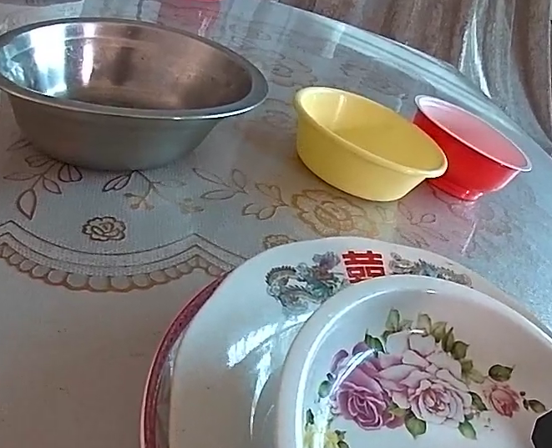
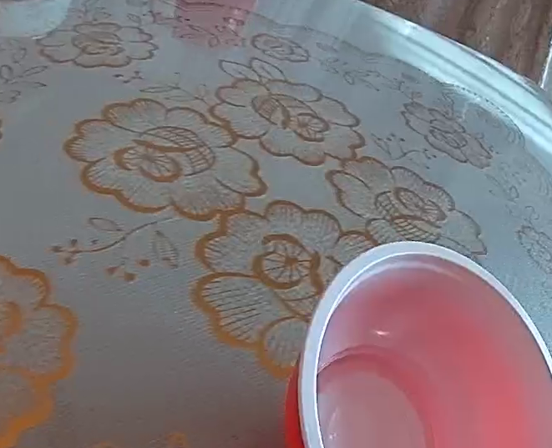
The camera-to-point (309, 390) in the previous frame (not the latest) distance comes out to 128 mm.
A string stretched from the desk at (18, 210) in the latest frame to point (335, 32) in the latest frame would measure 413 mm.
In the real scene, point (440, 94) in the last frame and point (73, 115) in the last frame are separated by 374 mm, point to point.
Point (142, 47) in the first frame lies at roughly 340 mm from the camera.
